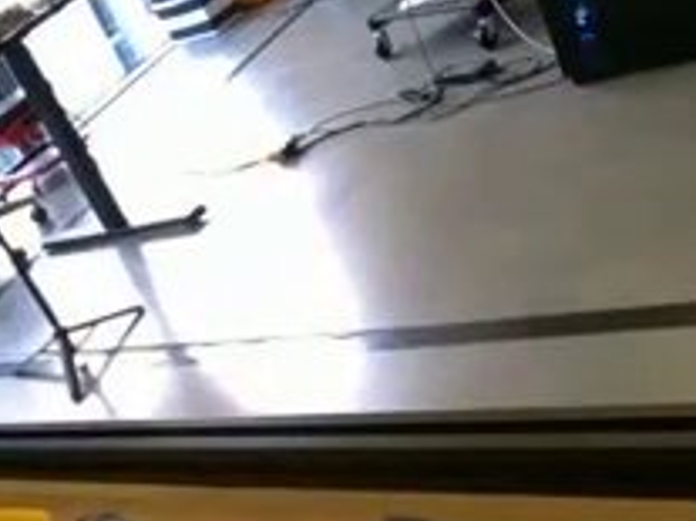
1. How much distance separates the camera from the point at <139, 445>?
1.5 feet
2. The point at <543, 31> and the point at <139, 394>: which one is nearer to the camera?
The point at <139, 394>
3. How far from the camera would you say the point at <85, 183> is?
11.6 feet
4. What's the camera's distance to the point at <102, 435>?
1.6 feet
